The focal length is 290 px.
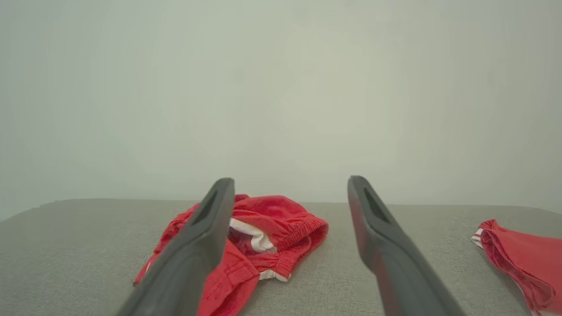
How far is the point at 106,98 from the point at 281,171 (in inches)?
18.26

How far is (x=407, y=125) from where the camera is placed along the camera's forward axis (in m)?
0.579

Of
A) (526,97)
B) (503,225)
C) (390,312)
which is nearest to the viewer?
(390,312)

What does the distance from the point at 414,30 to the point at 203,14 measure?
0.423 meters

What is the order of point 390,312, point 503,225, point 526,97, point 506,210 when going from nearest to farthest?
point 390,312 < point 503,225 < point 506,210 < point 526,97

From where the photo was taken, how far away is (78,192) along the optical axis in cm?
84.2

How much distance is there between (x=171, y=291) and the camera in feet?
0.217

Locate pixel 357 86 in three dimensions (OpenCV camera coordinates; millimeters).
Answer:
(156, -145, 585)

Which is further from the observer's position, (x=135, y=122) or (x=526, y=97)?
(x=135, y=122)

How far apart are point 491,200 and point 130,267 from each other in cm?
67.4

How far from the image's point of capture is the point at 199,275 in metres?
0.078

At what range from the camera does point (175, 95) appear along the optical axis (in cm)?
68.9

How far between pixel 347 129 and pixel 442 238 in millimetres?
311

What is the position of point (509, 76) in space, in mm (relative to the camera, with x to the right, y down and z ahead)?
(430, -155, 514)

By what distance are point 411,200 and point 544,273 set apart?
0.376 meters

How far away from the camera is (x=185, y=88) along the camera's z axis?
67.8 centimetres

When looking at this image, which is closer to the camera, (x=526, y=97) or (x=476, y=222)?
(x=476, y=222)

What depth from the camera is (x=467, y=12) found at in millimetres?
509

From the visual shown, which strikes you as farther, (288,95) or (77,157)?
(77,157)

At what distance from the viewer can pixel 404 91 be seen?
22.29 inches

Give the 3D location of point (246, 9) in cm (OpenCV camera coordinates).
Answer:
(-6.7, -29.8, 60.3)

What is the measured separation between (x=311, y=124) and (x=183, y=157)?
32.8 cm

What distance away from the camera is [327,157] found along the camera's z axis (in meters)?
0.637
